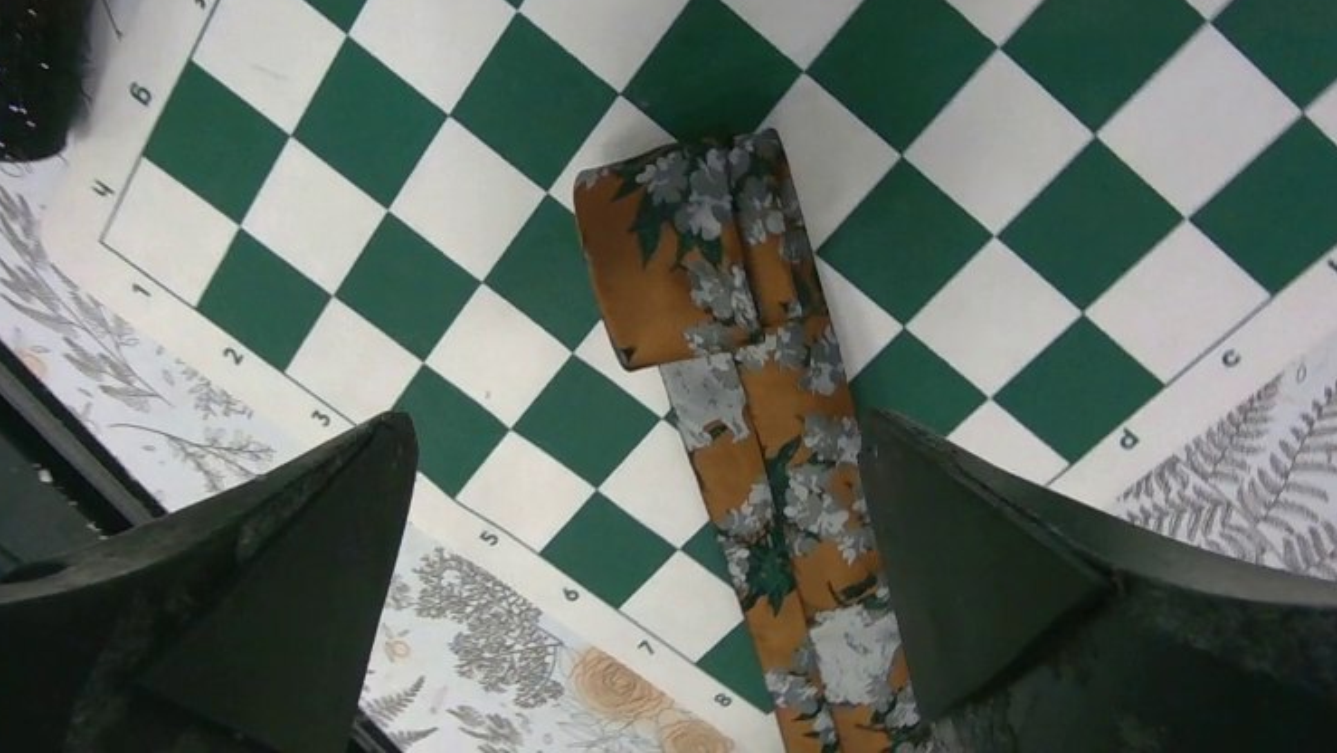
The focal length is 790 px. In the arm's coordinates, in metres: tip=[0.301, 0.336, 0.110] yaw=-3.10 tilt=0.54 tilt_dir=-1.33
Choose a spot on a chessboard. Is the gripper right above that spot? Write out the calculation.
Chessboard: at (1064, 73)
Where the gripper would land: (663, 321)
Offset right in the image ≈ 0.106 m
Offset up in the image ≈ 0.062 m
Image right, in the arm's axes = (cos(yaw), sin(yaw)) = (cos(-3.10), sin(-3.10)) = (-0.999, -0.042)
Image up, in the arm's axes = (-sin(yaw), cos(yaw)) = (0.042, -0.999)
Move = offset right · image right + offset up · image up = 0.106 · (-0.999, -0.042) + 0.062 · (0.042, -0.999) = (-0.103, -0.066) m
Goal = tip + move = (0.301, 0.336) + (-0.103, -0.066) = (0.198, 0.270) m
Length of the move = √((-0.103)² + (-0.066)²) = 0.122 m
Lined up (within 0.02 m)? 0.122 ≥ 0.02, so no
